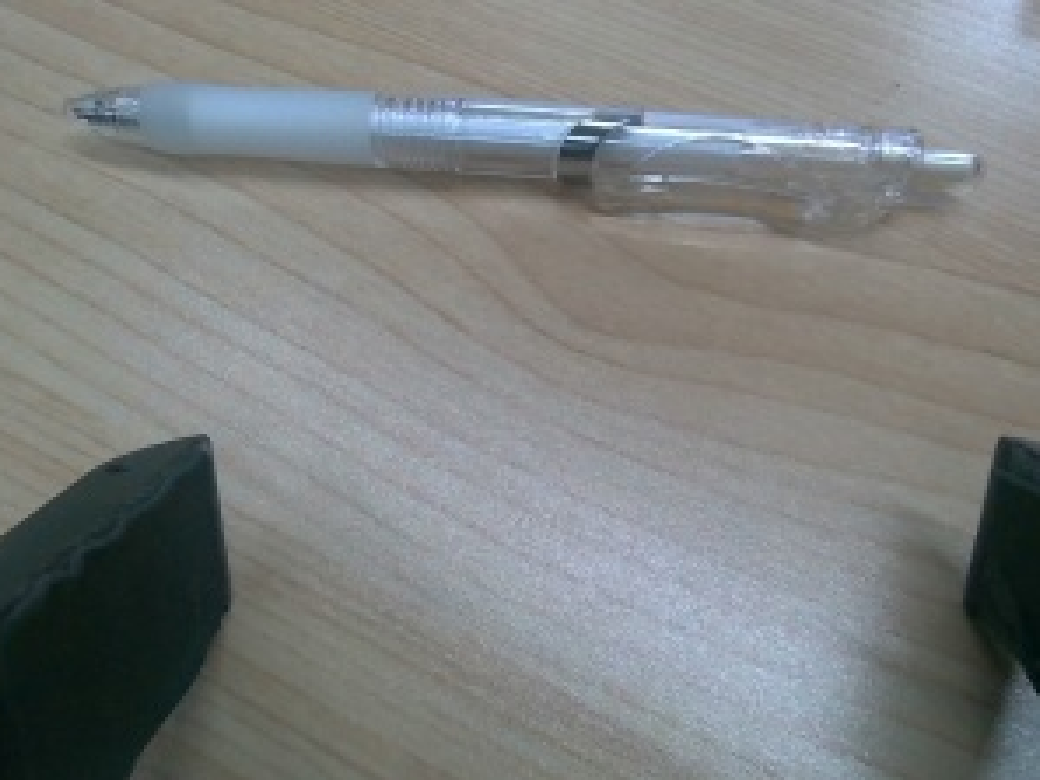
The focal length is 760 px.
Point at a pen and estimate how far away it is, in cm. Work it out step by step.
Location: (814, 180)
Opposite edges: (77, 119), (953, 188)
Apparent span = √((953 - 77)² + (188 - 119)²) = 879 px
Real span ≈ 14.5 cm
Depth = focal length × real span / apparent span = 760 × 14.5 / 879 = 12.5 cm
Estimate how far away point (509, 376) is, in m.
0.112
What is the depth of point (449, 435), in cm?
10.8
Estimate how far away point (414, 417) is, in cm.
10.9
